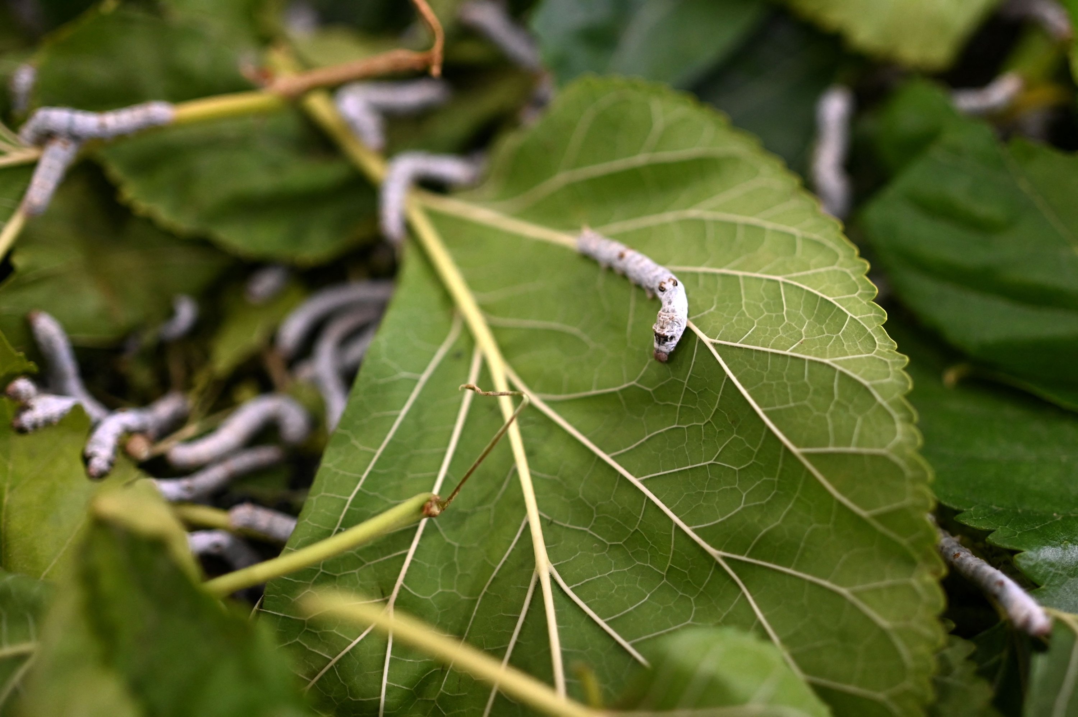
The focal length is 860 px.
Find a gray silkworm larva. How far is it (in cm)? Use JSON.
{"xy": [94, 122], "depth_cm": 20.7}
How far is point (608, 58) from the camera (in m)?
0.260
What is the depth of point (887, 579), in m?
0.154
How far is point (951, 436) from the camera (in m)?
0.199
